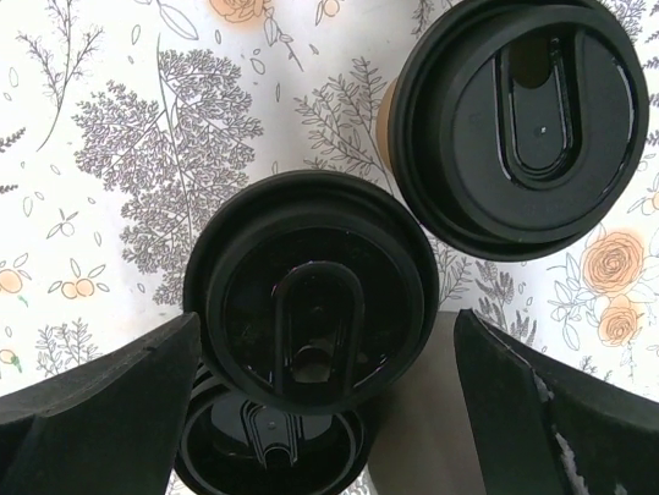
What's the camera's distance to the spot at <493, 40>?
I'd say 135 mm.
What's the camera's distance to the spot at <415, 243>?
I'd say 161 mm.
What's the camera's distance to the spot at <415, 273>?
I'd say 158 mm.
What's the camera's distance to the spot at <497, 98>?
I'd say 143 mm.
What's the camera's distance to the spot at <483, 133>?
I'd say 145 mm.
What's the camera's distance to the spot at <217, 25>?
I'd say 226 mm.
